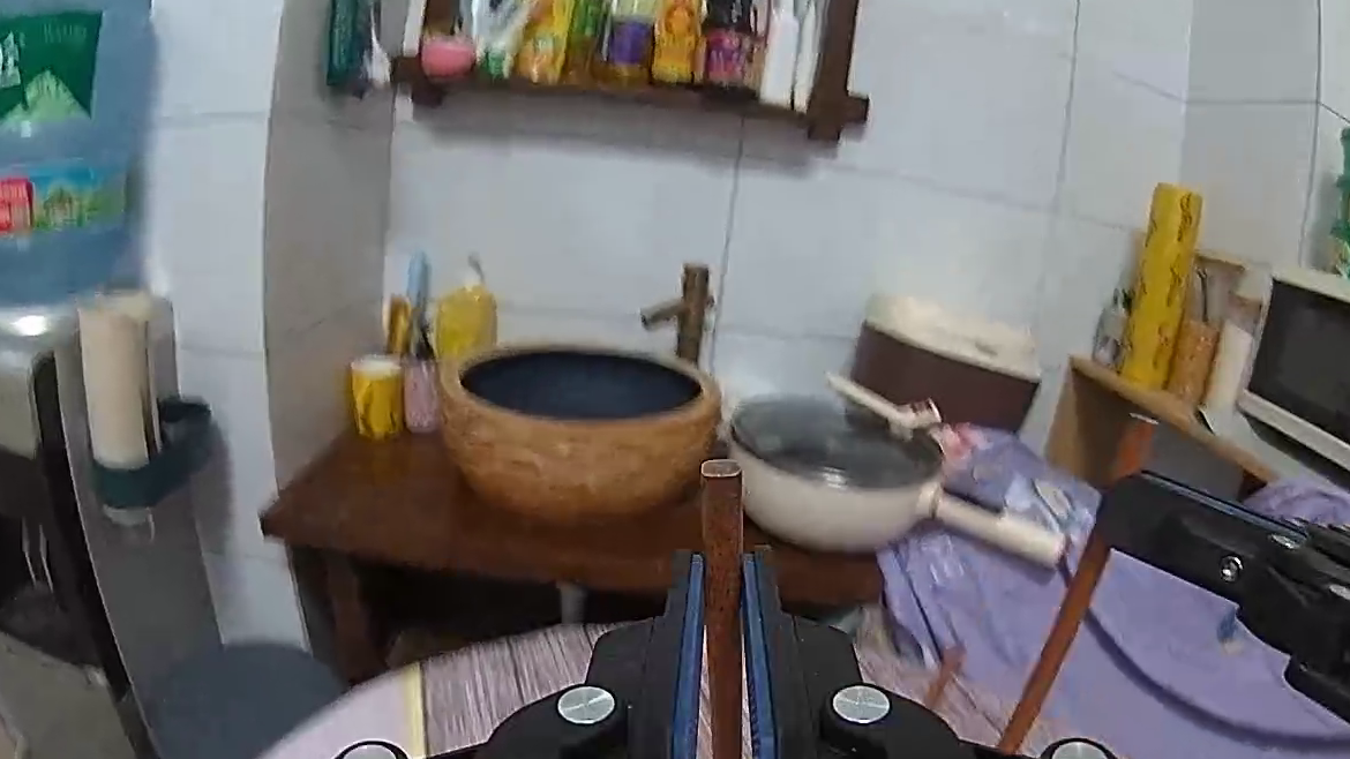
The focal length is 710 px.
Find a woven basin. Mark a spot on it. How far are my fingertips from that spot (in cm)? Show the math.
Where the fingertips would meet: at (725, 569), depth ~ 13.1 cm
Woven basin: at (550, 429), depth ~ 77.6 cm
Forward = object depth - fingertip depth = 77.6 - 13.1 = 64.5 cm
Right of the fingertips ~ -19.6 cm
Down from the fingertips ~ 1.5 cm
Straight-line distance = sqrt(forward**2 + right**2 + down**2) = sqrt(64.5**2 + (-19.6)**2 + 1.5**2) = 67.4 cm
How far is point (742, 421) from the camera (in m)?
0.92
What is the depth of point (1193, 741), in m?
0.60
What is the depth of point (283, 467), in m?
0.82
